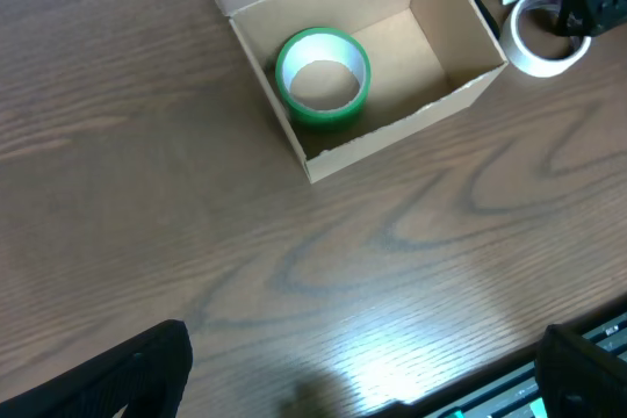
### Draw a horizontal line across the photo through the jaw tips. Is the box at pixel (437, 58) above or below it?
above

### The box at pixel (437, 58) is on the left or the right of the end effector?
right

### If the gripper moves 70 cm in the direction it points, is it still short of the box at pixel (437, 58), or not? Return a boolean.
false

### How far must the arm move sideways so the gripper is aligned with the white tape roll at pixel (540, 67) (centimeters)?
right 19.4 cm

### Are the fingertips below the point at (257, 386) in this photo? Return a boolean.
false

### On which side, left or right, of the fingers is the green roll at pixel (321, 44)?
left

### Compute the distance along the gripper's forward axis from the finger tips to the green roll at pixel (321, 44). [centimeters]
33.9 cm

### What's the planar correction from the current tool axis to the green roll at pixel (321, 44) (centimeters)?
left 4.1 cm, up 5.5 cm

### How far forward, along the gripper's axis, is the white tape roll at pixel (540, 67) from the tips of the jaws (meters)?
0.362 m

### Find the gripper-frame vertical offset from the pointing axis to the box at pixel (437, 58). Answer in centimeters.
up 3.9 cm

